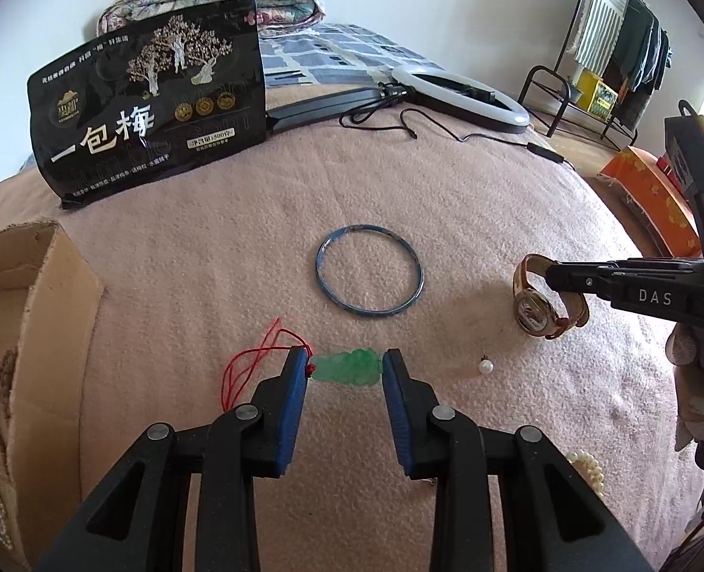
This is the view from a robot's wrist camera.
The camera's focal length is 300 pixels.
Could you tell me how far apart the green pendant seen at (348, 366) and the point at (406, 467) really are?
2.1 inches
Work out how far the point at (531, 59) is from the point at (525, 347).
88.6 inches
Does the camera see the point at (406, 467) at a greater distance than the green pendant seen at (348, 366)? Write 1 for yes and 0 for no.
0
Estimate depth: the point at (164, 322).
5.9 inches
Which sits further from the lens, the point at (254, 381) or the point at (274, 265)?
the point at (274, 265)
